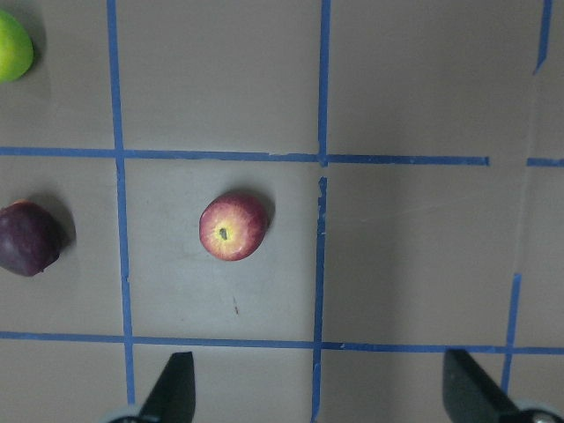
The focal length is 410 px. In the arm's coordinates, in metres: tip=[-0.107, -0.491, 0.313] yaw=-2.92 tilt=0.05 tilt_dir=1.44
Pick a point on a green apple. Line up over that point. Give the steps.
Green apple: pixel (16, 48)
Where the gripper would land: (301, 217)
Offset right in the image ≈ -0.288 m
Offset up in the image ≈ 0.191 m
Image right, in the arm's axes = (cos(yaw), sin(yaw)) = (cos(-2.92), sin(-2.92)) = (-0.976, -0.220)
Image up, in the arm's axes = (-sin(yaw), cos(yaw)) = (0.220, -0.976)
Move = offset right × image right + offset up × image up = -0.288 × (-0.976, -0.220) + 0.191 × (0.220, -0.976) = (0.323, -0.123) m
Target = tip + move = (-0.107, -0.491) + (0.323, -0.123) = (0.216, -0.614) m
Distance to move = √(0.323² + (-0.123)²) = 0.346 m
Lined up before moving (within 0.02 m)? 0.346 ≥ 0.02, so no
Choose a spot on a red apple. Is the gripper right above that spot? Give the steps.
Red apple: pixel (233, 222)
Where the gripper would land: (301, 217)
Offset right in the image ≈ -0.072 m
Offset up in the image ≈ 0.007 m
Image right, in the arm's axes = (cos(yaw), sin(yaw)) = (cos(-2.92), sin(-2.92)) = (-0.976, -0.220)
Image up, in the arm's axes = (-sin(yaw), cos(yaw)) = (0.220, -0.976)
Move = offset right × image right + offset up × image up = -0.072 × (-0.976, -0.220) + 0.007 × (0.220, -0.976) = (0.072, 0.009) m
Target = tip + move = (-0.107, -0.491) + (0.072, 0.009) = (-0.035, -0.482) m
Distance to move = √(0.072² + 0.009²) = 0.073 m
Lined up (within 0.02 m)? 0.073 ≥ 0.02, so no
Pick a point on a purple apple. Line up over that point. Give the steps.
Purple apple: pixel (30, 233)
Where the gripper would land: (301, 217)
Offset right in the image ≈ -0.297 m
Offset up in the image ≈ -0.002 m
Image right, in the arm's axes = (cos(yaw), sin(yaw)) = (cos(-2.92), sin(-2.92)) = (-0.976, -0.220)
Image up, in the arm's axes = (-sin(yaw), cos(yaw)) = (0.220, -0.976)
Move = offset right × image right + offset up × image up = -0.297 × (-0.976, -0.220) + (-0.002) × (0.220, -0.976) = (0.289, 0.067) m
Target = tip + move = (-0.107, -0.491) + (0.289, 0.067) = (0.182, -0.424) m
Distance to move = √(0.289² + 0.067²) = 0.297 m
Lined up before moving (within 0.02 m)? 0.297 ≥ 0.02, so no
